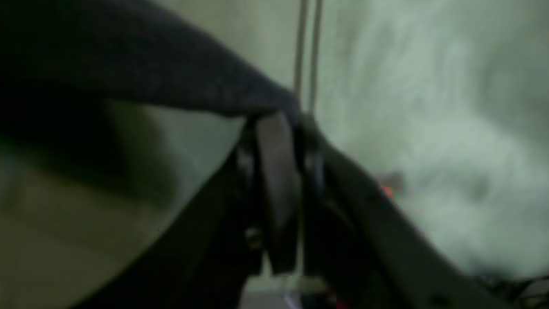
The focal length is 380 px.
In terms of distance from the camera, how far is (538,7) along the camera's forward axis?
7.52 inches

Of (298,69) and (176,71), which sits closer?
(176,71)

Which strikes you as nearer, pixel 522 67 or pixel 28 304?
pixel 28 304

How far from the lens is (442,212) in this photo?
0.18 metres

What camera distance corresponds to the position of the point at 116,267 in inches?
6.33

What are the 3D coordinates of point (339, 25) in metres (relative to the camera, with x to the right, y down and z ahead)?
(0.031, -0.060, 0.179)

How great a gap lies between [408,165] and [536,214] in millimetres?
77

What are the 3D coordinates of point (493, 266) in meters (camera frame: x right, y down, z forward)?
(0.112, 0.057, 0.186)

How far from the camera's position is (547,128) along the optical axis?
0.628 ft

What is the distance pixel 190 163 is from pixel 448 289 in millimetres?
129

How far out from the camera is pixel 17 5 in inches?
5.73

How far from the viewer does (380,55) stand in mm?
181

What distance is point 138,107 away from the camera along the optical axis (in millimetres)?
165

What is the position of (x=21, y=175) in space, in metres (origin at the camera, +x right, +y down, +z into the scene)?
(-0.101, 0.009, 0.156)

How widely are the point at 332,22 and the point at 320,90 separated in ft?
0.11

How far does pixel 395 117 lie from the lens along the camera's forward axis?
0.593 ft

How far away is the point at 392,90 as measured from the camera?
18.1cm

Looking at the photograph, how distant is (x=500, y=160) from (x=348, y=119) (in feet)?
0.27

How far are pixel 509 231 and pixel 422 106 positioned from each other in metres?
0.08

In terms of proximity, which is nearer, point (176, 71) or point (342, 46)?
point (176, 71)

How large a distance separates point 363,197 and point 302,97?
0.10 metres
